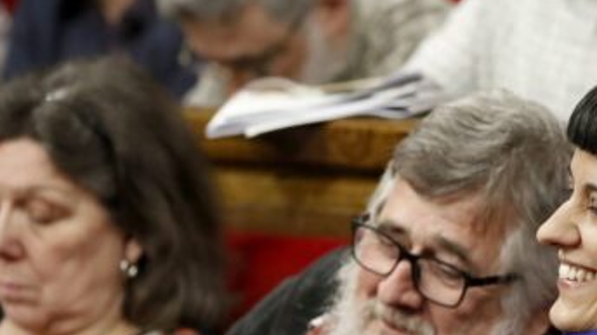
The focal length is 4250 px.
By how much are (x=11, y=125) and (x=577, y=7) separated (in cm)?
101

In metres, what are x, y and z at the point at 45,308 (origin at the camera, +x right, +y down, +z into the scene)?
(-0.31, 0.18, 5.29)

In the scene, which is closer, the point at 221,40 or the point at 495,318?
the point at 495,318

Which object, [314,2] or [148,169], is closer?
[148,169]

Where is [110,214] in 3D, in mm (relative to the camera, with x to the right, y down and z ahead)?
(-238, 59, 5361)

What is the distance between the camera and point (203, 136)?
5.73m

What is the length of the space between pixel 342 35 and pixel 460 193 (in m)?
2.48

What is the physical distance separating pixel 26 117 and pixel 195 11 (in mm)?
1321

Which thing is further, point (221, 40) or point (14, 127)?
point (221, 40)

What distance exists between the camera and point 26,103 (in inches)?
213

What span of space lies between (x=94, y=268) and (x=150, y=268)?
9 cm

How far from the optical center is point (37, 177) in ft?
17.4

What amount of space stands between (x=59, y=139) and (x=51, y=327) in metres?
0.24

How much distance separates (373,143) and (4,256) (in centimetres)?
48

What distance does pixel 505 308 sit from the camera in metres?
4.37

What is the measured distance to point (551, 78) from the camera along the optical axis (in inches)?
235

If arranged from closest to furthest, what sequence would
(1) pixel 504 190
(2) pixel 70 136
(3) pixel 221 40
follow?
(1) pixel 504 190
(2) pixel 70 136
(3) pixel 221 40

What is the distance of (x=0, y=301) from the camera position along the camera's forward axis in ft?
17.7

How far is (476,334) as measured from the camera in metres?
4.40

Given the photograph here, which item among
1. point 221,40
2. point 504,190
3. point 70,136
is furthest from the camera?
point 221,40

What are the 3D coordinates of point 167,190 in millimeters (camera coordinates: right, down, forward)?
(-167, 29, 5416)

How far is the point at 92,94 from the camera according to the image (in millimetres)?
5427

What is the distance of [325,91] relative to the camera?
226 inches
